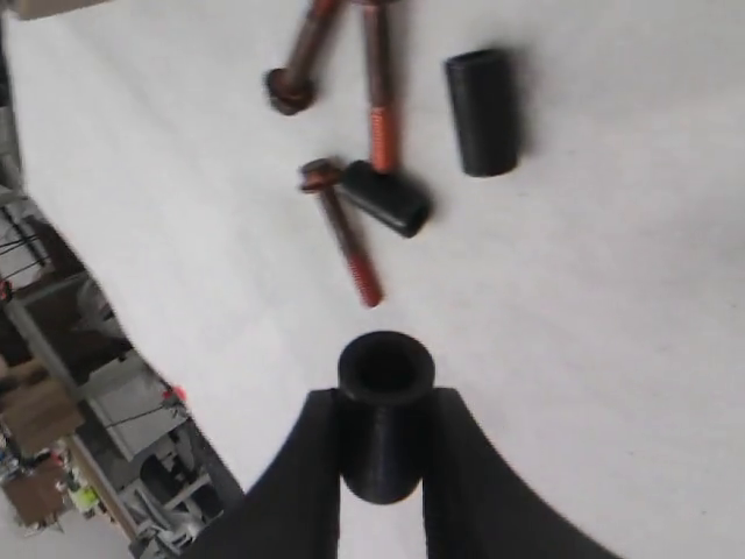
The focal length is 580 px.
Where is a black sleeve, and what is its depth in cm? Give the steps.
Position in the image: (384, 447)
Endpoints: (386, 331), (386, 504)
Size in the image = 504 - 331 = 173 px
Actual size ~ 3.3 cm
Distance from the camera = focal length * actual size / size in the image = 580 * 3.3 / 173 = 11.1 cm
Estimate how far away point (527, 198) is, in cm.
17.4
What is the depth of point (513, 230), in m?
0.184
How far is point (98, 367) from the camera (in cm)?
254.7
